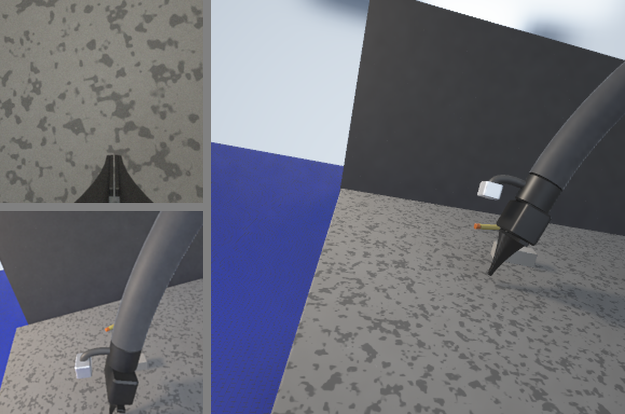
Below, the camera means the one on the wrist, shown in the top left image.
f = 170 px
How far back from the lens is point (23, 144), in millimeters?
It's 143 millimeters away.

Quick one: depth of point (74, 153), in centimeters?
It's about 13.2 centimeters away.

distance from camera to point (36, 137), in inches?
That's 5.5 inches.

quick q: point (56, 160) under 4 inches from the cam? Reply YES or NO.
NO

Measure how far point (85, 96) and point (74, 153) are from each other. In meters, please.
Close to 0.044 meters.

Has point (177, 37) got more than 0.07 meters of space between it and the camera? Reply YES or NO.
YES

